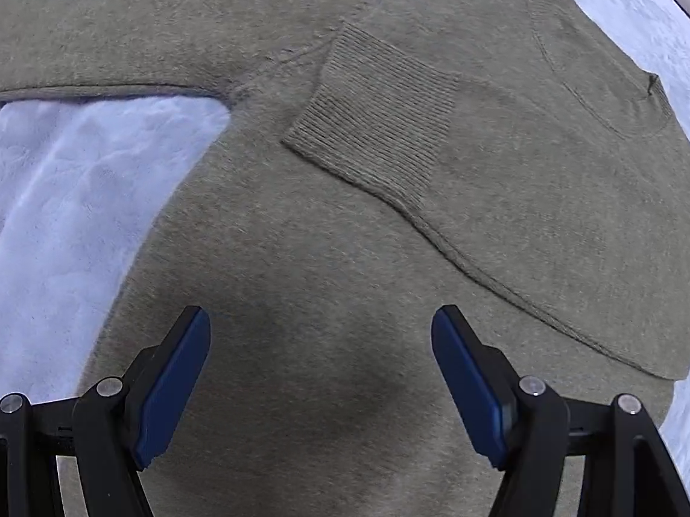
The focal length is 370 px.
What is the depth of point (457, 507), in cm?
15.3
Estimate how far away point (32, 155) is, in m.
0.161
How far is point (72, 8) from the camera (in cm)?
17.1
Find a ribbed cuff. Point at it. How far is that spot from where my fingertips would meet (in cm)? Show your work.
Where the fingertips would meet: at (322, 318), depth ≈ 12.9 cm
Ribbed cuff: at (374, 124), depth ≈ 18.2 cm
Ahead = object depth − fingertip depth = 18.2 − 12.9 = 5.3 cm
Right of the fingertips ≈ 2.6 cm
Down from the fingertips ≈ -8.3 cm
Straight-line distance = √(ahead² + right² + down²) = √(5.3² + 2.6² + (-8.3)²) = 10.2 cm
